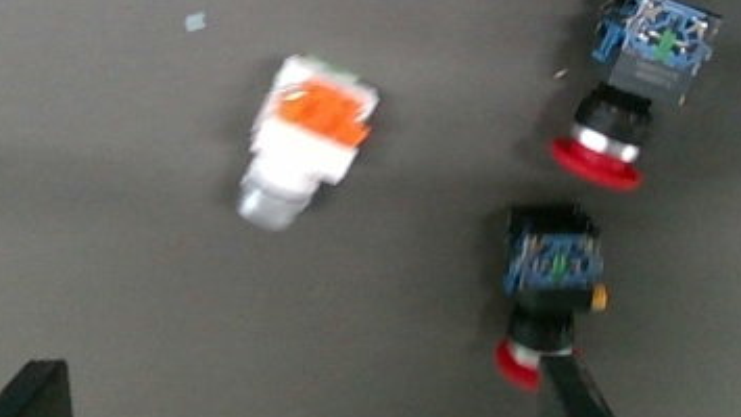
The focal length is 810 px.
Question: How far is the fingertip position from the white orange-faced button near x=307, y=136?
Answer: 6.0 inches

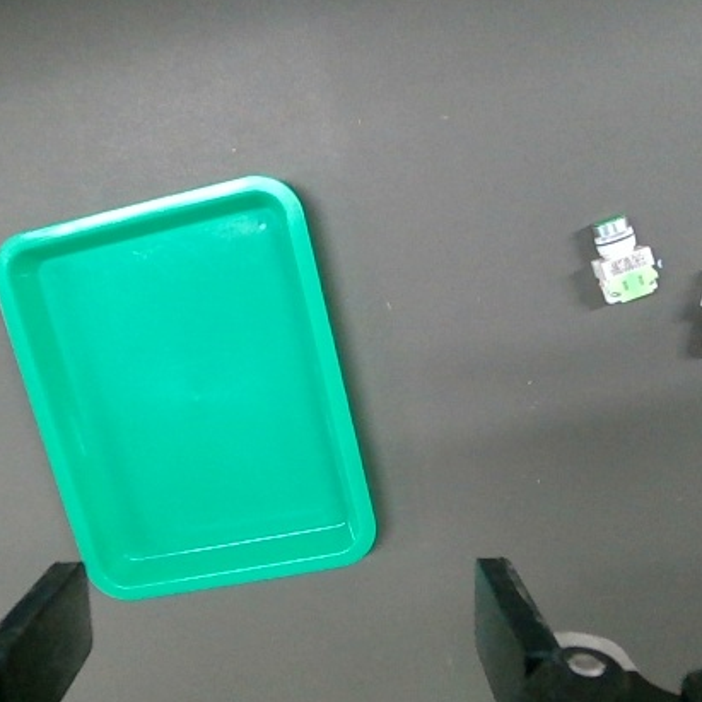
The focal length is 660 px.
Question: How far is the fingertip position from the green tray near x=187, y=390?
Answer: 16.7 inches

